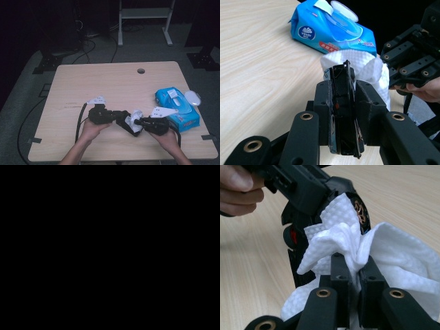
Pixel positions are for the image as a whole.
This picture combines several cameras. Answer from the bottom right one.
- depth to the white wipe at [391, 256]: 103 mm
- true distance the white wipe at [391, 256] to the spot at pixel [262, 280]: 187 mm
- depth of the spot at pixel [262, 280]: 235 mm
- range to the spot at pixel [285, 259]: 260 mm
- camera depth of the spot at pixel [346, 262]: 89 mm
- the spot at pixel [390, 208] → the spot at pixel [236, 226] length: 303 mm
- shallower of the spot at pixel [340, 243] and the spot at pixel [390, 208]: the spot at pixel [340, 243]
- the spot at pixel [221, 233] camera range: 336 mm
